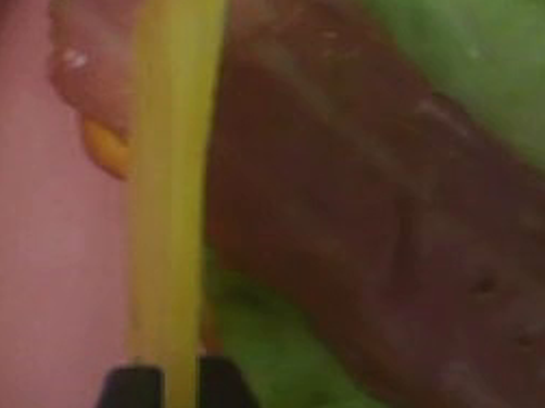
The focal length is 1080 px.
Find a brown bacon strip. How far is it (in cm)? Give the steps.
Location: (480, 309)
Edges: (339, 353), (515, 158)
Span in pixels = sqrt((515 - 339)**2 + (353 - 158)**2) = 263 px
True span ~ 4.4 cm
Depth = focal length * true span / span in pixels = 1080 * 4.4 / 263 = 18.1 cm
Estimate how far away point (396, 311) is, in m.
0.181
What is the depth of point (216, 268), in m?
0.187
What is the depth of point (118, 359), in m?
0.207
